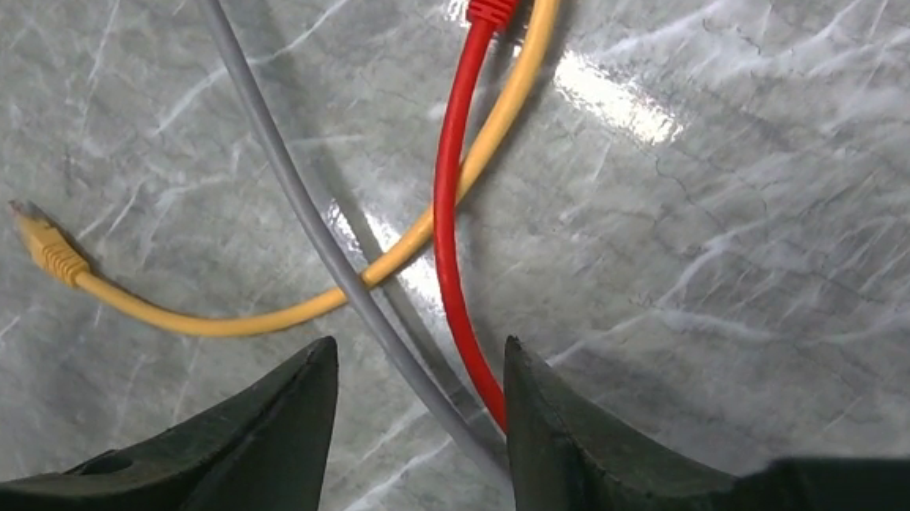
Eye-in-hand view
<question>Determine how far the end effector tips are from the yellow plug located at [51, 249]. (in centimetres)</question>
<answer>16.1 cm.</answer>
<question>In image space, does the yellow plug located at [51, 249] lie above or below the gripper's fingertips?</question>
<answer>Above.</answer>
